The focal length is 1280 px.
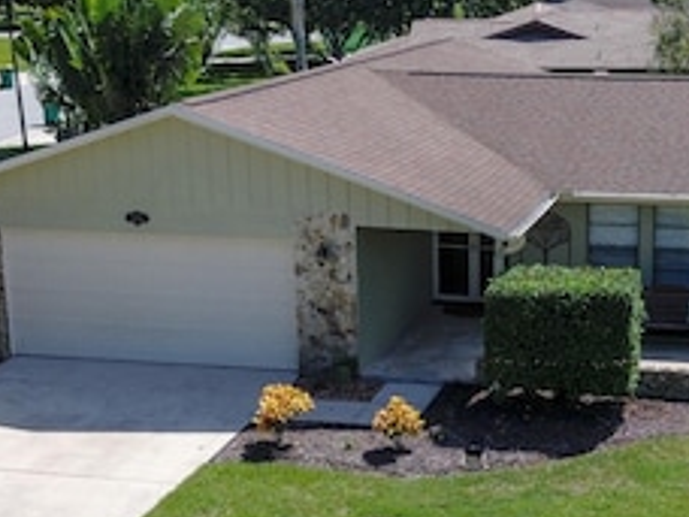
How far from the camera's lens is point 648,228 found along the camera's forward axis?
59.2 feet

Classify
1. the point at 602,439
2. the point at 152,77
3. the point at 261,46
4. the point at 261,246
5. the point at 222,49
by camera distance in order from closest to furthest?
the point at 602,439, the point at 261,246, the point at 152,77, the point at 261,46, the point at 222,49

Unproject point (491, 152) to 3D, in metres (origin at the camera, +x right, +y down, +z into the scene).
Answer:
(2.19, -1.58, 19.04)

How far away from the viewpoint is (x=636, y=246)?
1818 cm

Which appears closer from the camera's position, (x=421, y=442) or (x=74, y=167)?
(x=421, y=442)

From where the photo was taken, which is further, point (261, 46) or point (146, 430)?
point (261, 46)

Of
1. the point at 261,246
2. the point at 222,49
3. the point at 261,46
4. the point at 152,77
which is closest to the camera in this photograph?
the point at 261,246

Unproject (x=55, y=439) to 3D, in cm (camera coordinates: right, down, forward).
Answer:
(-318, 205, 1515)

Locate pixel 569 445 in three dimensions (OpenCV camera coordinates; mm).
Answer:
(2511, 2104, 14131)

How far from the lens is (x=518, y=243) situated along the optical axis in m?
15.8

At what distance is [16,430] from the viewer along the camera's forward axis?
50.8 feet

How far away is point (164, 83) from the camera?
82.5 feet

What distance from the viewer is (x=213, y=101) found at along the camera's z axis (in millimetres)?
16953

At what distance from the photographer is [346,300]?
54.0 ft

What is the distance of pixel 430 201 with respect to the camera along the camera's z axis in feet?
50.7

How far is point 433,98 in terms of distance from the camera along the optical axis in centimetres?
2132

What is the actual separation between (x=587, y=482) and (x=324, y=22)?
48.4 metres

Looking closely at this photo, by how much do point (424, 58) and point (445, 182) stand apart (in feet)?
39.4

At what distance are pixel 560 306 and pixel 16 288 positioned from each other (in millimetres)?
7625

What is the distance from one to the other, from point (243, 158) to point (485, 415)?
4446 mm

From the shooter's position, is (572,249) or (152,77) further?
(152,77)

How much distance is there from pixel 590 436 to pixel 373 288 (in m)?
3.98

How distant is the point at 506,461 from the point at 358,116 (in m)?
6.69
